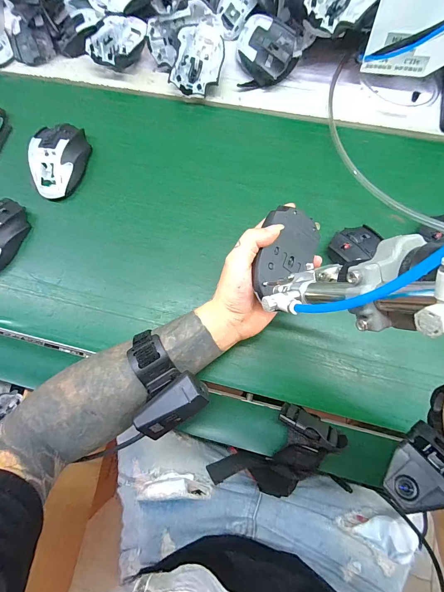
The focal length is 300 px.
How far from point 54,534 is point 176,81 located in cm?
75.9

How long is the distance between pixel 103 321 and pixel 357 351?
31.6 cm

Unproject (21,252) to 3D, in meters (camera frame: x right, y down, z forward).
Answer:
(-0.280, -0.061, 0.420)

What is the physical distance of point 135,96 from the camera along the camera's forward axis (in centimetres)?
48.0

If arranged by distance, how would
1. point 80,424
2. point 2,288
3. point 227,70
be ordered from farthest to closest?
point 227,70 > point 2,288 > point 80,424

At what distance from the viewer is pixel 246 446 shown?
0.34 m

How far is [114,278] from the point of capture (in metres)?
0.40

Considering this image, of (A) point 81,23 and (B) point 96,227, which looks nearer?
(B) point 96,227

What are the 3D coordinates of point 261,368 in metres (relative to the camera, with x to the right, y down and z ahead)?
(0.047, 0.087, 0.361)

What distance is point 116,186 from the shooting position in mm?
441

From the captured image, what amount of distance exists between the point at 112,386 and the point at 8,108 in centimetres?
49.6

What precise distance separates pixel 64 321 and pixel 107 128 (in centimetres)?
30.2

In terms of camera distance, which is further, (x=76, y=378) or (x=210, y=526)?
(x=210, y=526)

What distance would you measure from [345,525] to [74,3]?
3.030 ft

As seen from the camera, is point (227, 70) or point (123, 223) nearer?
point (123, 223)

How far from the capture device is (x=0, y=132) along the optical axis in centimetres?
47.1

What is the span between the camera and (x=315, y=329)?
369mm

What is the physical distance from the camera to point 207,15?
0.46 metres

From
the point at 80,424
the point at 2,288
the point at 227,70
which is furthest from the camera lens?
the point at 227,70

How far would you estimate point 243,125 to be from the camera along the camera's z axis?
449mm

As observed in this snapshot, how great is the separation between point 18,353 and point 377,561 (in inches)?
21.84

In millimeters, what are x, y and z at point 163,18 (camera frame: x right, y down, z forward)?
(-87, -409, 443)

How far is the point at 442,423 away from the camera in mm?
183
